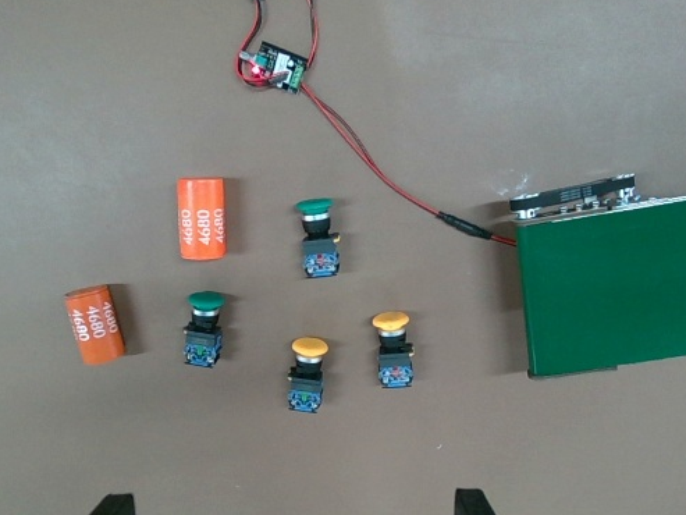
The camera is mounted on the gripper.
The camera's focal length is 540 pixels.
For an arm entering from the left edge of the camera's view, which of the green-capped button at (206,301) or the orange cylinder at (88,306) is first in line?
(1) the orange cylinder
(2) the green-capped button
1
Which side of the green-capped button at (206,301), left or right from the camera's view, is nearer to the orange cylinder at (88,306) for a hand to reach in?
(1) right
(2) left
2
